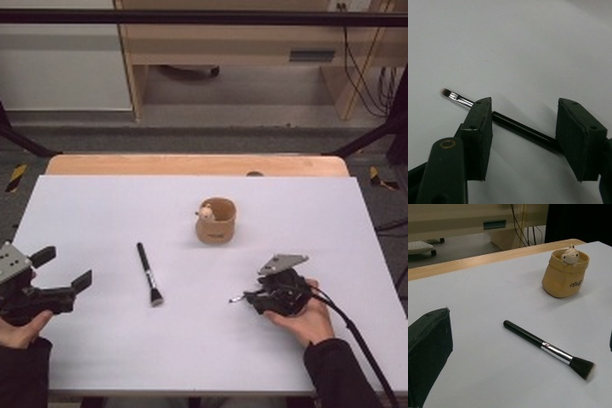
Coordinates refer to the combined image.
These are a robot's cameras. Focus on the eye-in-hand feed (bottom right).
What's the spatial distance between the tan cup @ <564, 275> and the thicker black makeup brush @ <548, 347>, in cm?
About 15.1 cm.
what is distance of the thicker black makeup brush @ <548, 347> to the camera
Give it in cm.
It's about 26.7 cm away.
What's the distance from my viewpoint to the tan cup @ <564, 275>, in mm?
Depth: 346 mm.
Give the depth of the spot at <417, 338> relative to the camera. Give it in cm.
Depth: 6.8 cm.
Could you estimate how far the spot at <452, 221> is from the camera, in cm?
About 138.1 cm from the camera.
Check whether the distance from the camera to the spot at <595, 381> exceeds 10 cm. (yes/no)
Yes
